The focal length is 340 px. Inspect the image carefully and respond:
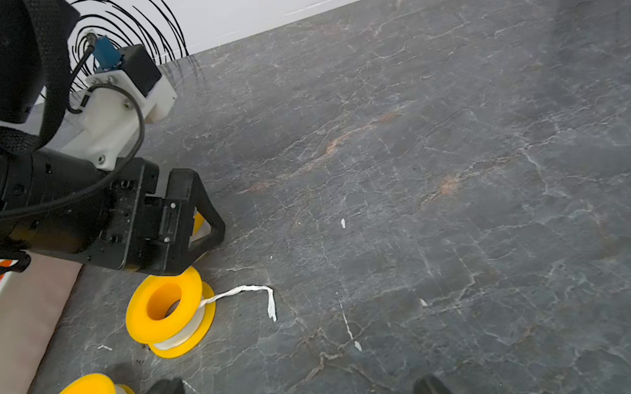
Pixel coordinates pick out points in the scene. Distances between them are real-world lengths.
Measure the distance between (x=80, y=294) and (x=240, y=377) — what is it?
0.184 metres

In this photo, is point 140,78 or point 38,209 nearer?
point 38,209

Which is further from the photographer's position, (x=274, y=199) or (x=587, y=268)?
(x=274, y=199)

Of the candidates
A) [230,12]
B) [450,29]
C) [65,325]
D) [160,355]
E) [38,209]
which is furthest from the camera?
[230,12]

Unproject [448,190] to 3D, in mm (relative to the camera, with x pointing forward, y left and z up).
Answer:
(270, -101, 5)

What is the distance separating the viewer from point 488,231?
0.241 metres

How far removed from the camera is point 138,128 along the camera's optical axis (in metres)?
0.226

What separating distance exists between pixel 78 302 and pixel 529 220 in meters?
0.364

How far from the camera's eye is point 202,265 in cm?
28.3

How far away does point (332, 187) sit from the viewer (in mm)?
301

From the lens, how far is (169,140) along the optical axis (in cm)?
42.0

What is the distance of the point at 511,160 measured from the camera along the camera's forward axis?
0.894 ft

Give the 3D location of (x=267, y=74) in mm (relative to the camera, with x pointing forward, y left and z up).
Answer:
(457, 66, 152)

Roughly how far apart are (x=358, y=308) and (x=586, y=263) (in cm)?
13.7

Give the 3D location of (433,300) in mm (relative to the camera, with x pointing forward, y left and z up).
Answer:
(221, -74, -61)

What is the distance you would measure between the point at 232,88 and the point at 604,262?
413 mm

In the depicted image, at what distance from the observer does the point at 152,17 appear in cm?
55.4

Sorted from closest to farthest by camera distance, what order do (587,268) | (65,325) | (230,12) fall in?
(587,268)
(65,325)
(230,12)

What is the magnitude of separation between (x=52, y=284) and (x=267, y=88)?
29.9cm

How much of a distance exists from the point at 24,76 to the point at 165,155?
26.2 centimetres

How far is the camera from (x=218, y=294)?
24.4cm

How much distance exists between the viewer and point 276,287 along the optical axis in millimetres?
254

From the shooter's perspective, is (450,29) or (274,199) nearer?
(274,199)
